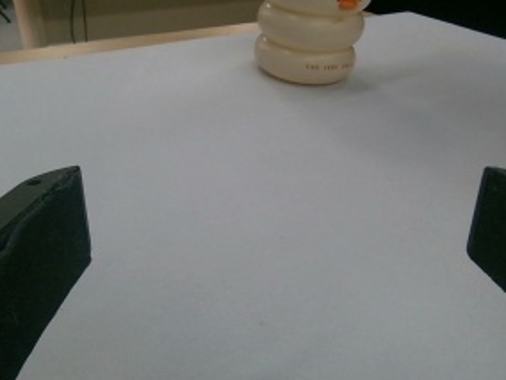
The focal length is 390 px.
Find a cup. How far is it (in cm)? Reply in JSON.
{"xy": [316, 20], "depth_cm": 34.2}
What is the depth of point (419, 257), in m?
0.20
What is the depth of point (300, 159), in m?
0.27
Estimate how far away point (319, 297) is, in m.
0.18
